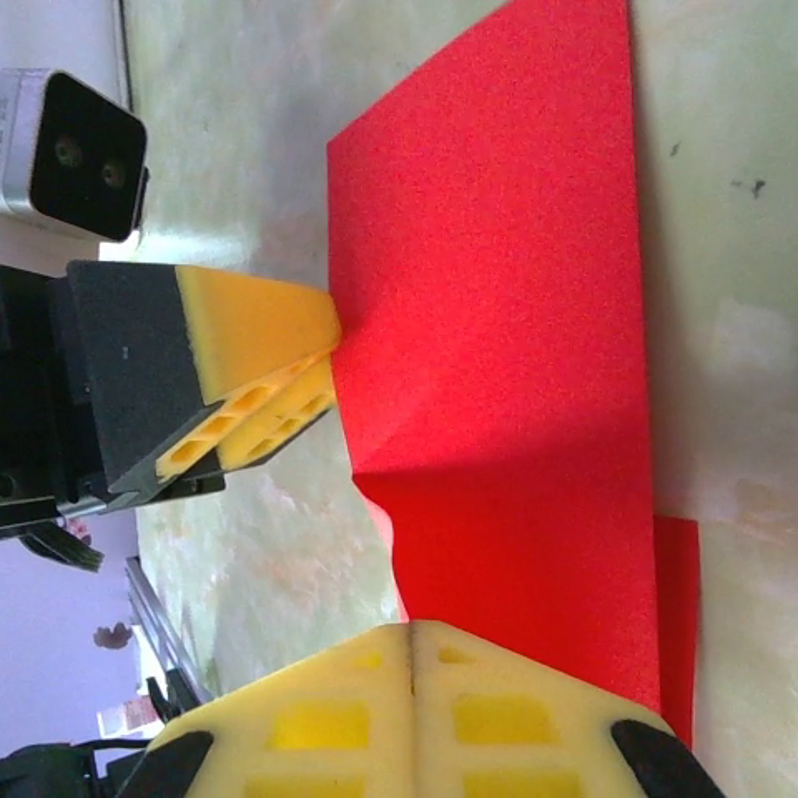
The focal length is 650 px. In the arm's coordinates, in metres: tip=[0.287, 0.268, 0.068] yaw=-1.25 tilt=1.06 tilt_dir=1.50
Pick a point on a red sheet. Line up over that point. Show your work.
Red sheet: pixel (487, 265)
Spot straight below the gripper: (639, 581)
Offset right in the image ~ -0.037 m
Offset up in the image ~ 0.061 m
Image right, in the arm's axes = (cos(yaw), sin(yaw)) = (cos(-1.25), sin(-1.25)) = (0.315, -0.949)
Image up, in the arm's axes = (-sin(yaw), cos(yaw)) = (0.949, 0.315)
Move = offset right * image right + offset up * image up = -0.037 * (0.315, -0.949) + 0.061 * (0.949, 0.315) = (0.046, 0.054) m
Target = tip + move = (0.287, 0.268) + (0.046, 0.054) = (0.333, 0.322) m
Length of the move = sqrt(0.046**2 + 0.054**2) = 0.071 m
Lined up to begin with (within 0.02 m)? 0.071 >= 0.02, so no
